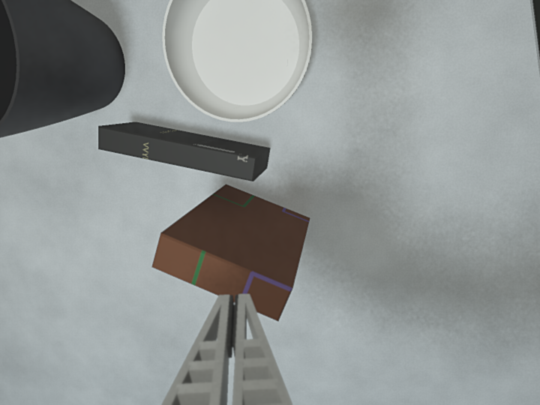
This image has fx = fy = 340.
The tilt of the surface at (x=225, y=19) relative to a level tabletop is 0 degrees.
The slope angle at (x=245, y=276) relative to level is 1 degree.
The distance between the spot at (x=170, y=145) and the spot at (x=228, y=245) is 0.072 m.
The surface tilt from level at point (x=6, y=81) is 81 degrees.
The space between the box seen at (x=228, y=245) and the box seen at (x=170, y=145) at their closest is 0.017 m.
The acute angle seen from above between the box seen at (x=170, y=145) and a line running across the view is 9 degrees.
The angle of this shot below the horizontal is 70 degrees.
